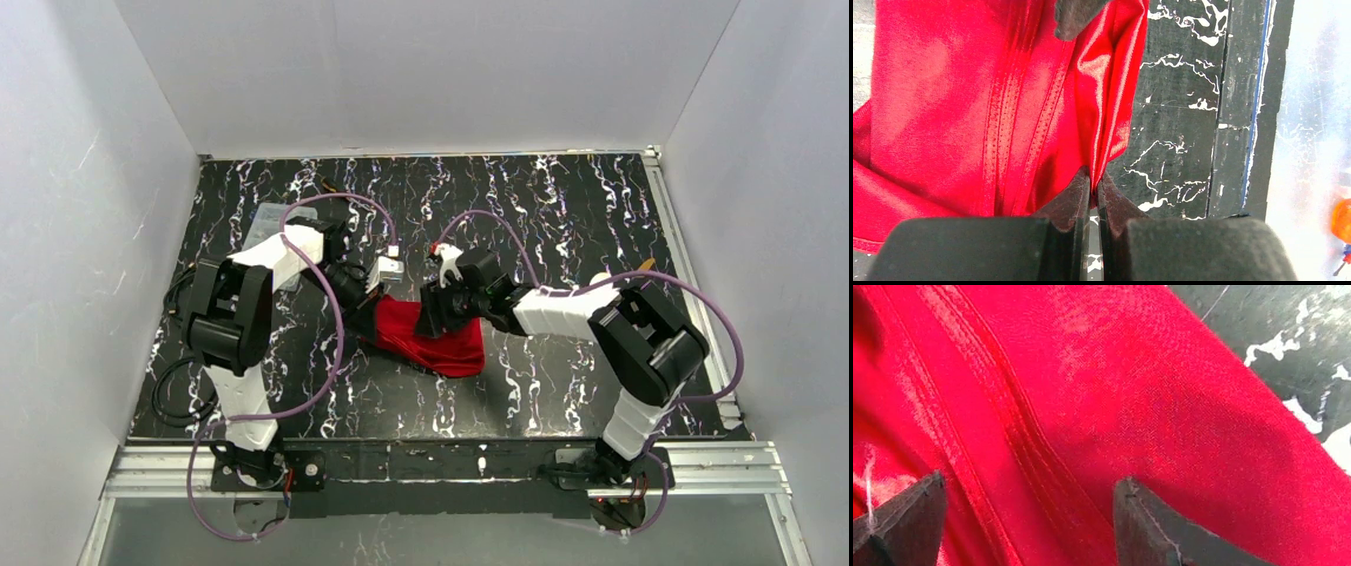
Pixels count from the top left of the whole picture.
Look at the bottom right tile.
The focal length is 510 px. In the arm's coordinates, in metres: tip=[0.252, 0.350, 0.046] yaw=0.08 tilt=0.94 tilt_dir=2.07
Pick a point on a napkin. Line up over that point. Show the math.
Napkin: pixel (1117, 341)
Spot straight below the gripper: (1054, 479)
Offset right in the picture ≈ 0.022 m
Offset up in the picture ≈ 0.043 m
Picture right, in the arm's axes = (cos(yaw), sin(yaw)) = (cos(0.08), sin(0.08)) = (0.997, 0.080)
Picture up, in the arm's axes = (-sin(yaw), cos(yaw)) = (-0.080, 0.997)
Move = offset right · picture right + offset up · picture up = 0.022 · (0.997, 0.080) + 0.043 · (-0.080, 0.997) = (0.018, 0.045) m
Target = tip + move = (0.252, 0.350) + (0.018, 0.045) = (0.270, 0.395) m
Distance to move = √(0.018² + 0.045²) = 0.048 m
Already lined up (within 0.02 m)? 0.048 ≥ 0.02, so no
